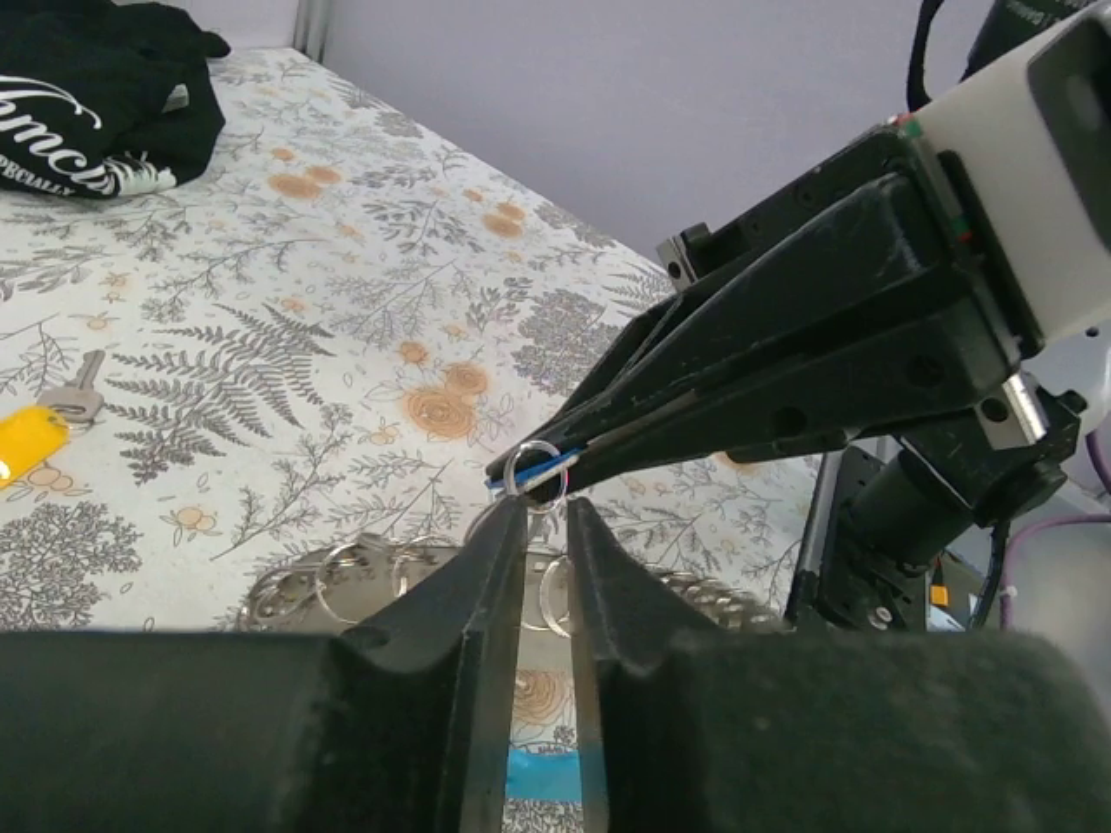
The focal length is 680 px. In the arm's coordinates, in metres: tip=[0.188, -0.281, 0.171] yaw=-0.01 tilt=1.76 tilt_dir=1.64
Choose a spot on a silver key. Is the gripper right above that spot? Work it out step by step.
Silver key: pixel (75, 400)
Going straight down, the gripper lands at: (380, 800)
Gap right in the image ≈ -0.176 m
Gap up in the image ≈ 0.148 m
Image right, in the arm's axes = (cos(yaw), sin(yaw)) = (cos(-0.01), sin(-0.01)) = (1.000, -0.010)
Image up, in the arm's axes = (-sin(yaw), cos(yaw)) = (0.010, 1.000)
Move = gap right × image right + gap up × image up = -0.176 × (1.000, -0.010) + 0.148 × (0.010, 1.000) = (-0.175, 0.150) m
Goal = tip + move = (0.188, -0.281) + (-0.175, 0.150) = (0.013, -0.131) m
Length of the move = √((-0.175)² + 0.150²) = 0.230 m
Lined up (within 0.02 m)? 0.230 ≥ 0.02, so no
